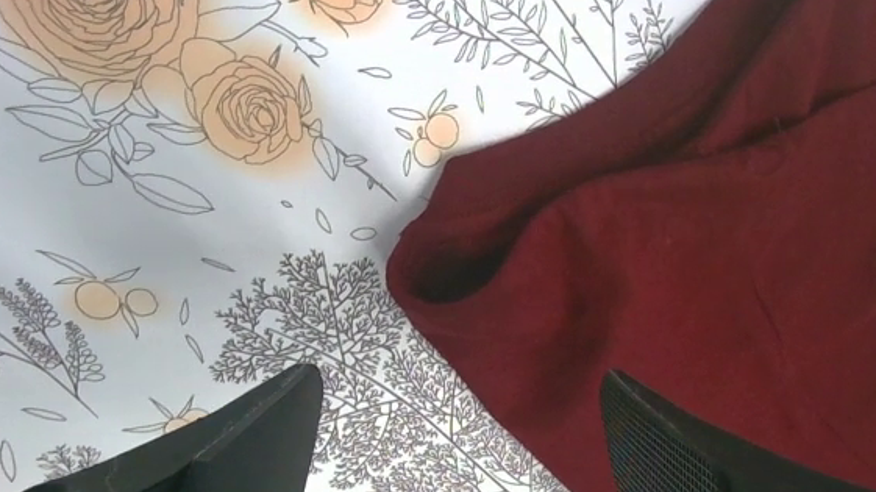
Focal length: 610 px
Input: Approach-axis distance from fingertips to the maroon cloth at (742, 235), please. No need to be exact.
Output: 3 inches
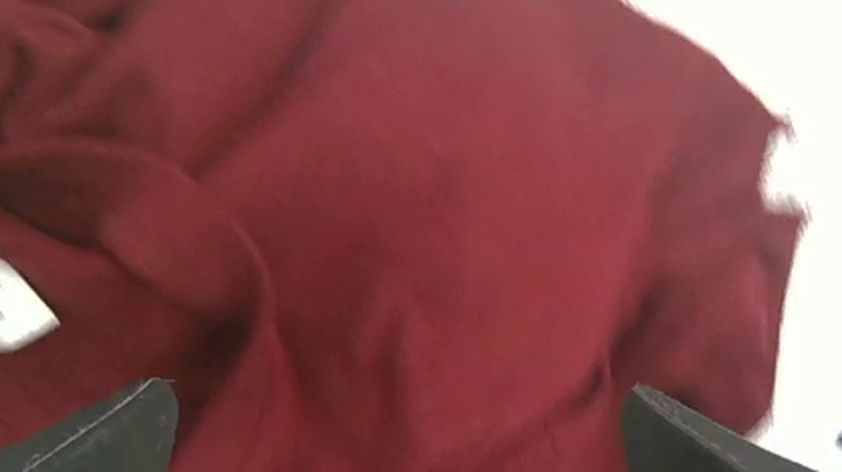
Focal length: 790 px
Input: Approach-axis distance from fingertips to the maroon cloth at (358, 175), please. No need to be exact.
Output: 4 inches
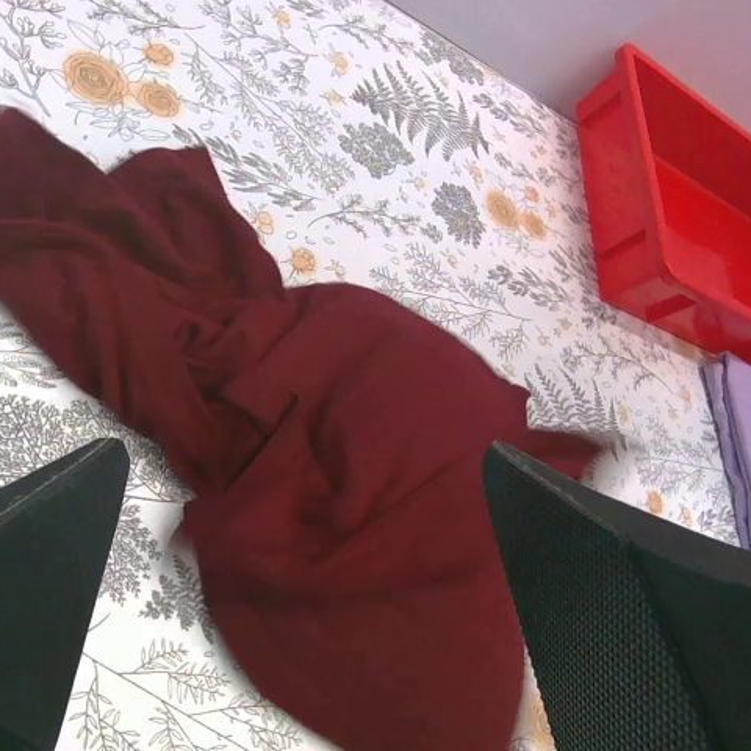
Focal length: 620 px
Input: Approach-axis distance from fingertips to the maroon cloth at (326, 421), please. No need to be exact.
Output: 4 inches
